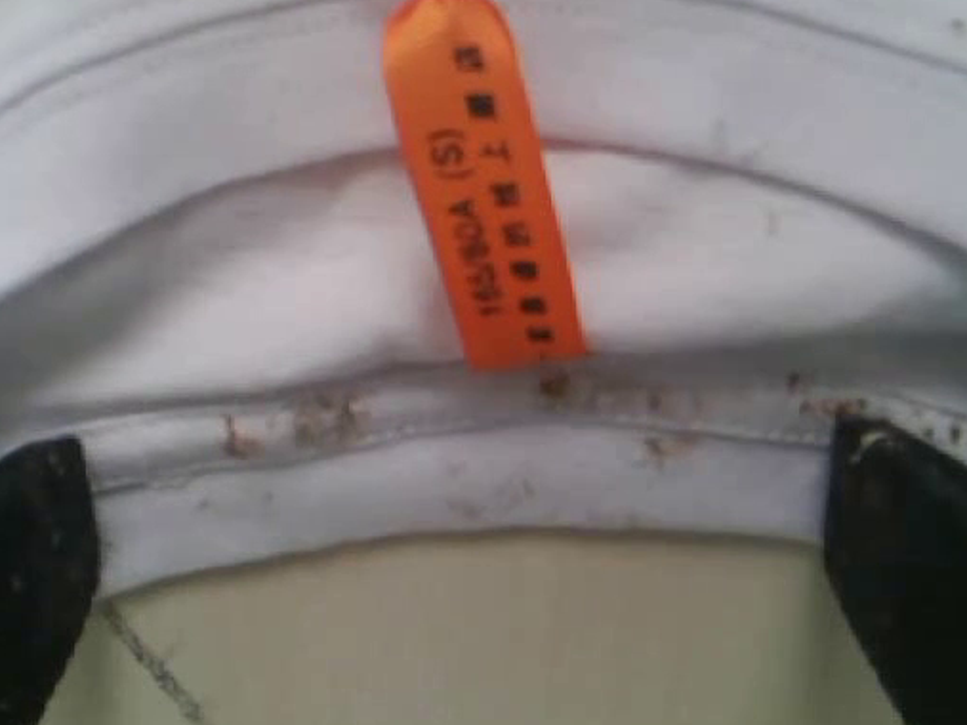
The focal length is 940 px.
How far forward of the tool tip is the T-shirt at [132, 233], along the tool axis? Answer: 0.8 centimeters
sideways move needed to align with the T-shirt? Answer: left 4.0 centimeters
How far off are the gripper fingertips from the small orange tag? Answer: 4.8 centimeters
